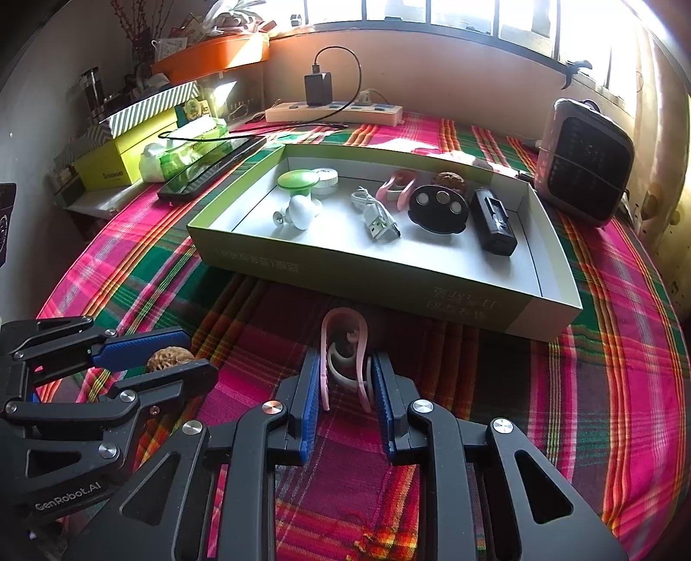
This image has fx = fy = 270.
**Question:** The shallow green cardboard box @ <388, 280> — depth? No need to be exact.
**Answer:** 13 centimetres

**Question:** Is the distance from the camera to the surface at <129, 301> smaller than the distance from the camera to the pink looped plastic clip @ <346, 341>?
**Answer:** No

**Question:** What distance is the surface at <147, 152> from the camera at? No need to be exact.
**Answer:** 26 centimetres

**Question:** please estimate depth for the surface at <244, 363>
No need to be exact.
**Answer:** 13 centimetres

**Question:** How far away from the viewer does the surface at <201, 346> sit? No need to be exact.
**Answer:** 14 centimetres

